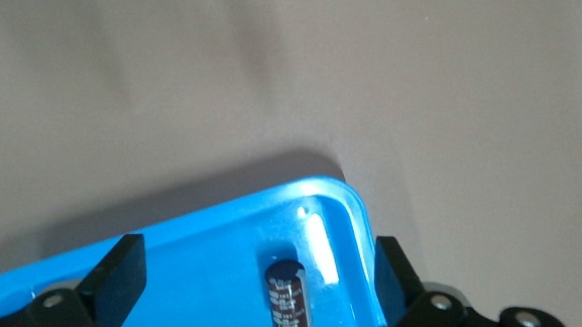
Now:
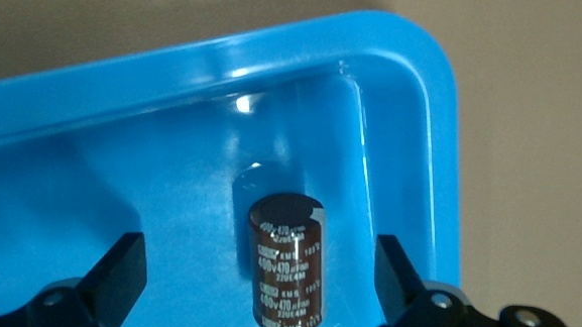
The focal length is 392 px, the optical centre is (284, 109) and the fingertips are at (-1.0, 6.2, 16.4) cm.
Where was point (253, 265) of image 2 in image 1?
[269, 301]
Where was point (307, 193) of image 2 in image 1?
[299, 260]
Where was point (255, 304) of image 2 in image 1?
[272, 323]
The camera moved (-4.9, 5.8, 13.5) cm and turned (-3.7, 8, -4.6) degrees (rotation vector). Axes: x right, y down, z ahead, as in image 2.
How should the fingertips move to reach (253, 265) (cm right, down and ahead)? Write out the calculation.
Match in image 1: (269, 301)
Lens distortion: small
With the camera's turn undone = (269, 301) rotated by (3.7, -8, 4.6) degrees = (201, 270)
Disparity in x = 201 − 253 = -52 px
Pixels from centre = 201 − 284 = -83 px
Depth = (focal length × move right − pixels from centre × move ahead) / disparity = (392 × (-4.9) − (-83) × 13.5) / (-52) = (-1920.8 − (-1120.5)) / (-52) = -800.3 / (-52) = 15.4 cm
Right of the camera = (x − centre x) × depth / focal length = (253 − 284) × 15.4 / 392 = -1.2 cm
Down from the camera = (y − centre y) × depth / focal length = (265 − 109) × 15.4 / 392 = 6.1 cm
From the fingertips = (right, down, depth) − fingertips = (-1.2, 6.1, 15.4) − (-1.0, 6.2, 16.4) = (-0.2, -0.1, -1.0) cm
If I closed now, would that point be between the fingertips? yes
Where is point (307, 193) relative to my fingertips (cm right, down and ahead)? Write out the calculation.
Match in image 1: (299, 260)
Lens distortion: small
With the camera's turn undone = (299, 260) rotated by (3.7, -8, 4.6) degrees = (233, 231)
Disparity in x = 233 − 307 = -74 px
Pixels from centre = 233 − 284 = -51 px
Depth = (focal length × move right − pixels from centre × move ahead) / disparity = (392 × (-4.9) − (-51) × 13.5) / (-74) = (-1920.8 − (-688.5)) / (-74) = -1232.3 / (-74) = 16.7 cm
Right of the camera = (x − centre x) × depth / focal length = (307 − 284) × 16.7 / 392 = 1.0 cm
Down from the camera = (y − centre y) × depth / focal length = (193 − 109) × 16.7 / 392 = 3.6 cm
From the fingertips = (right, down, depth) − fingertips = (1.0, 3.6, 16.7) − (-1.0, 6.2, 16.4) = (2.0, -2.6, 0.3) cm
If I closed now, would that point be between the fingertips? no
